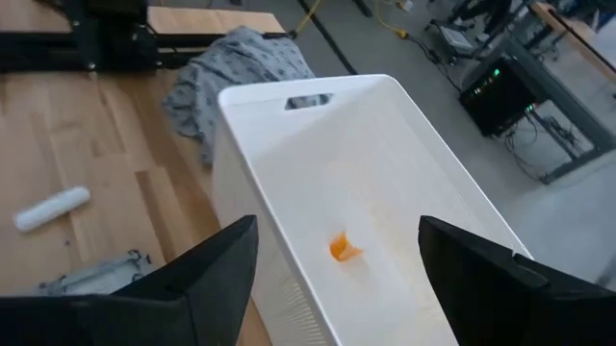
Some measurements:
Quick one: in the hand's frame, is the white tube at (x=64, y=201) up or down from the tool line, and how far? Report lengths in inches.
Down 4.6 in.
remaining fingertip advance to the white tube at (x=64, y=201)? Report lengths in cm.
26.0 cm.
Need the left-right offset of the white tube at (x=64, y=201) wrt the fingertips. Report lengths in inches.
Left 13.0 in.
